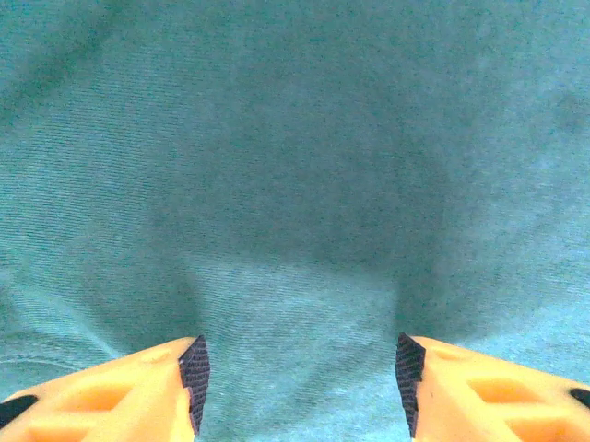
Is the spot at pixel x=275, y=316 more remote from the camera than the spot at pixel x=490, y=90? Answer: yes
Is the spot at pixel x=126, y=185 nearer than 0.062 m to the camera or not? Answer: no
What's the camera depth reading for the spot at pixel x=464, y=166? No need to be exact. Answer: 0.09 m, roughly.
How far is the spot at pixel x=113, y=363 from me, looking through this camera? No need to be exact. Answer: Somewhere near 0.08 m.
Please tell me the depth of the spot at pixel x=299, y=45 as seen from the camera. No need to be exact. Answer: Roughly 0.08 m from the viewpoint.
